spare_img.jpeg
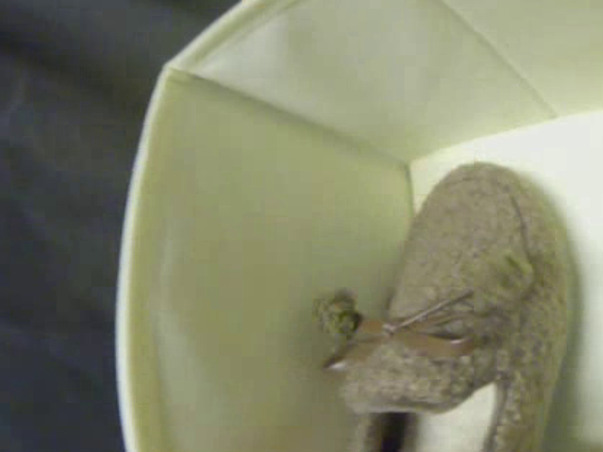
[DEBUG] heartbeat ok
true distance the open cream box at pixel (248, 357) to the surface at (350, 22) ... 15.2 cm
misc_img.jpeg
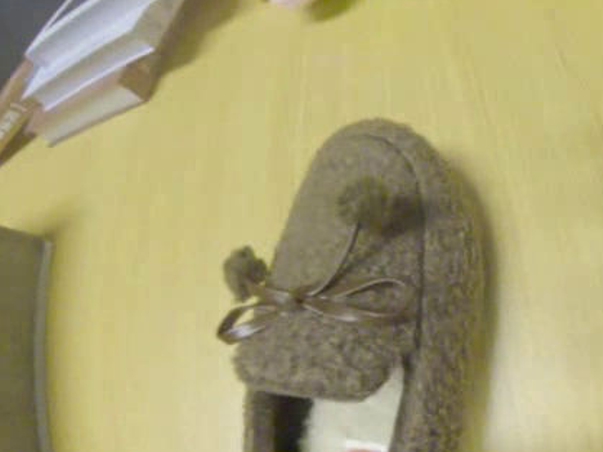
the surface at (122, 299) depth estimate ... 32.9 cm
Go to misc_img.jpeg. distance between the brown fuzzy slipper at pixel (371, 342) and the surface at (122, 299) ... 23.8 cm
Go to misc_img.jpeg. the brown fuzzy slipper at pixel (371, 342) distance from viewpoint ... 15.0 cm
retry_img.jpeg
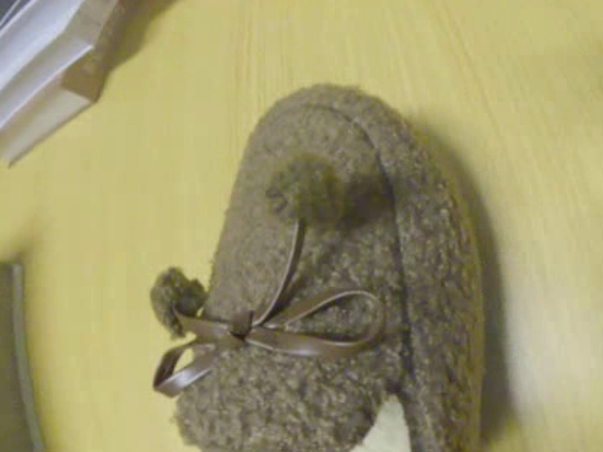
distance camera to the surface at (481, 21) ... 21.6 cm
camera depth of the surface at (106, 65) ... 39.9 cm
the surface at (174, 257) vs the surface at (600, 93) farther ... the surface at (174, 257)
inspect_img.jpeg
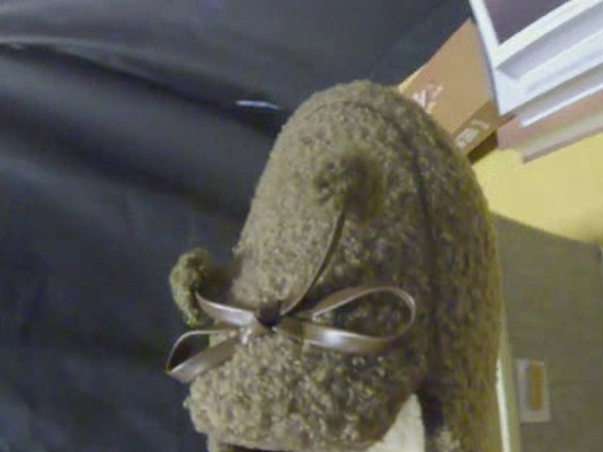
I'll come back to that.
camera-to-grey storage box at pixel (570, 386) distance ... 25.3 cm
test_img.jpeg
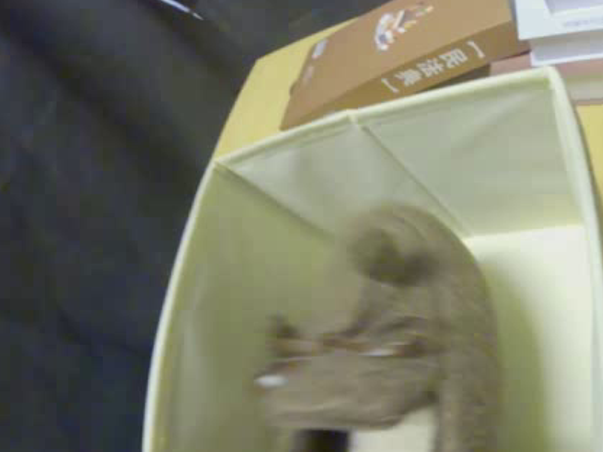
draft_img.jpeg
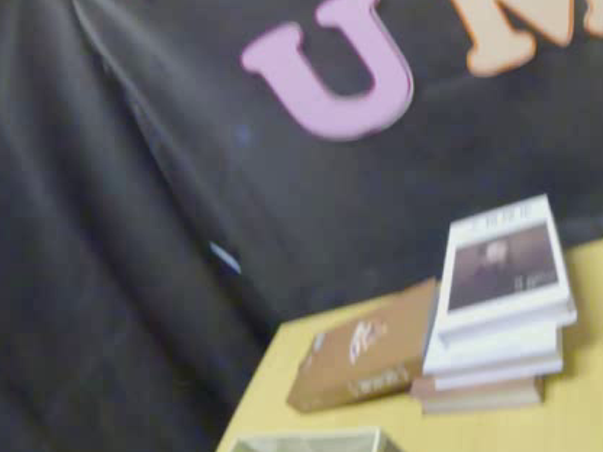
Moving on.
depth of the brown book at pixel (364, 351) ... 67.4 cm
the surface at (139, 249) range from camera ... 97.9 cm
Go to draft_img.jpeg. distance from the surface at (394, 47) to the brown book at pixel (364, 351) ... 59.2 cm
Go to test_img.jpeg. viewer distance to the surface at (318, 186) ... 29.2 cm
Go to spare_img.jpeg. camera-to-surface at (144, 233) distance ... 17.0 cm
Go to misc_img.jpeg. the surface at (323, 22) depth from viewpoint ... 36.3 cm
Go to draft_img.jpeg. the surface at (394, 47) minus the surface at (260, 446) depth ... 32.0 cm
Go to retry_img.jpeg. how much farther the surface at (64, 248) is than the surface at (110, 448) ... 7.5 cm
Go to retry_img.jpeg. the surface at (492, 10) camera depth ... 21.6 cm
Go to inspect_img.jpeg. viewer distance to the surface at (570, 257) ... 32.0 cm
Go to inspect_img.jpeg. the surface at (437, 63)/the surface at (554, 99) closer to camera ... the surface at (554, 99)
